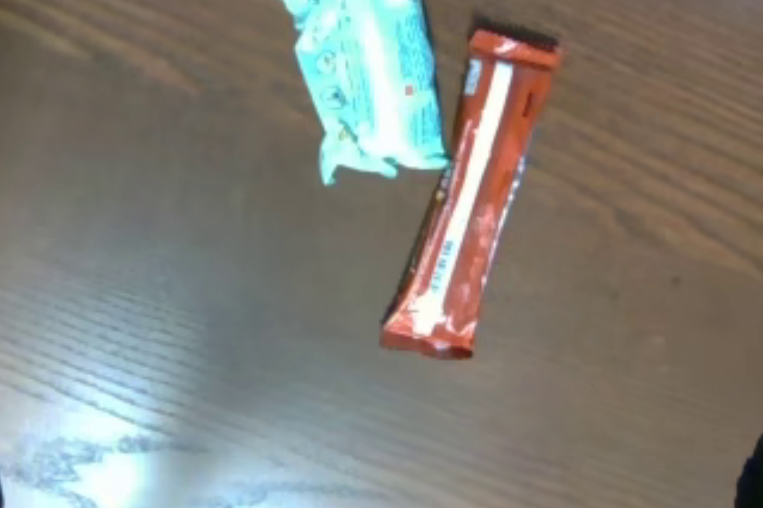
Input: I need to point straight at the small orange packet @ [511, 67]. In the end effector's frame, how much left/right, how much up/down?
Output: 79 millimeters to the right / 49 millimeters down
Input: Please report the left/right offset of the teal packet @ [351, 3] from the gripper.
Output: 7 millimeters to the left
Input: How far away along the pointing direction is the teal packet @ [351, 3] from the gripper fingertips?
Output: ~318 millimeters
